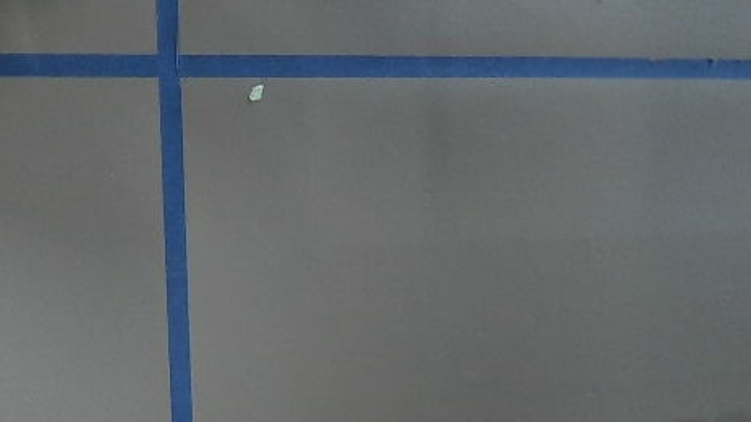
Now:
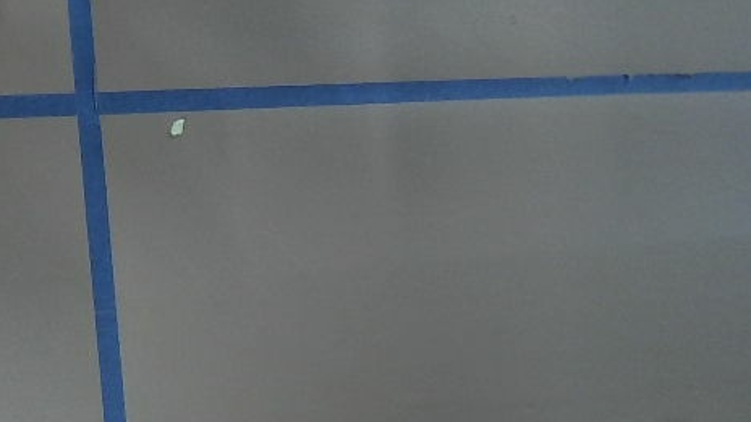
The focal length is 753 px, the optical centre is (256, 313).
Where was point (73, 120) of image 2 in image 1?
[154, 82]
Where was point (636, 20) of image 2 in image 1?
[724, 3]
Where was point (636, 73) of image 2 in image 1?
[721, 58]
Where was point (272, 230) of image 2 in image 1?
[344, 200]
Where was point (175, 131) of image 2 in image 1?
[254, 97]
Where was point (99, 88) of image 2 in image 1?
[181, 50]
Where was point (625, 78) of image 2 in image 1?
[709, 62]
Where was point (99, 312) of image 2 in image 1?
[170, 274]
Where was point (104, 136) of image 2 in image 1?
[183, 99]
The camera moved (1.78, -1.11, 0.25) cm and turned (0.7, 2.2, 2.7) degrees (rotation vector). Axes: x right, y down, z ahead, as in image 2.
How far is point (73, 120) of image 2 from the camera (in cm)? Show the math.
In image 1: (154, 82)
Lens distortion: small
Without the rotation = (154, 82) rotated by (-0.7, -2.2, -2.7) degrees = (114, 96)
Shift in x = 114 - 73 = 41 px
Pixels from centre = 114 - 256 = -142 px
Depth = (focal length * move right - pixels from centre * move ahead) / shift = (753 * 1.78 - (-142) * 0.25) / 41 = (1340.34 - (-35.5)) / 41 = 1375.84 / 41 = 33.6 cm
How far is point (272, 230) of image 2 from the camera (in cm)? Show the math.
In image 1: (344, 200)
Lens distortion: small
Without the rotation = (344, 200) rotated by (-0.7, -2.2, -2.7) degrees = (310, 206)
Shift in x = 310 - 272 = 38 px
Pixels from centre = 310 - 256 = 54 px
Depth = (focal length * move right - pixels from centre * move ahead) / shift = (753 * 1.78 - 54 * 0.25) / 38 = (1340.34 - 13.5) / 38 = 1326.84 / 38 = 34.9 cm
